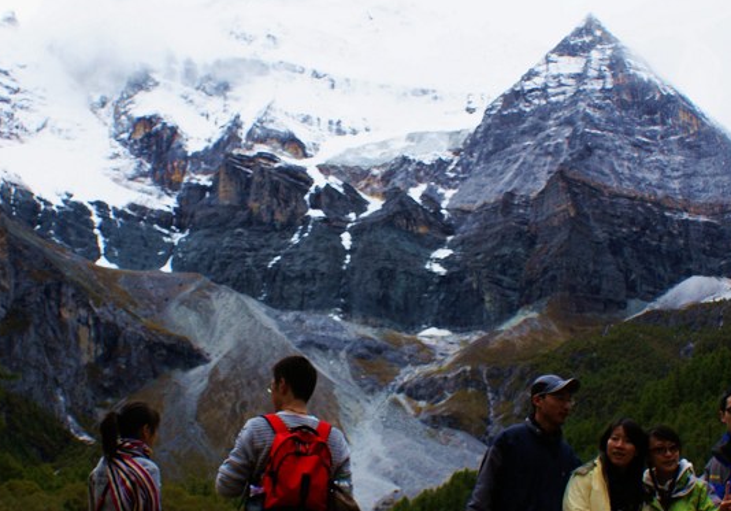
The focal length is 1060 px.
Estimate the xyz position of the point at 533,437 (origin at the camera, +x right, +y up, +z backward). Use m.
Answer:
(0.97, -1.06, -6.24)

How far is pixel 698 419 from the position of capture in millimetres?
78455

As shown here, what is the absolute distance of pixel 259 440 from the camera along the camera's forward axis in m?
5.32

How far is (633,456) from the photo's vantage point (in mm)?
6282

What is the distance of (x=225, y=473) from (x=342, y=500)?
1.99 ft

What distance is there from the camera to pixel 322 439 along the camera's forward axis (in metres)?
5.28

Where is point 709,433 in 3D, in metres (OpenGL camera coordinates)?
(22.38, -11.68, -70.81)

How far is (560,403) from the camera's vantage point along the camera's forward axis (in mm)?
6215

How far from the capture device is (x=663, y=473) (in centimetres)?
639

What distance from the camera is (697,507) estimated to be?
20.6ft

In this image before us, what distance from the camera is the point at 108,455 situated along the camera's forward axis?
567 cm

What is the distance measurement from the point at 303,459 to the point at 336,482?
229mm

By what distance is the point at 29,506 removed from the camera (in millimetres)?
48574

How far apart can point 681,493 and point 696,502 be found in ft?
0.32

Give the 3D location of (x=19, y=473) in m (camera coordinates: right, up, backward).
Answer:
(-22.34, -14.07, -66.64)

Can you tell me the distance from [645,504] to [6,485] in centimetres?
5162
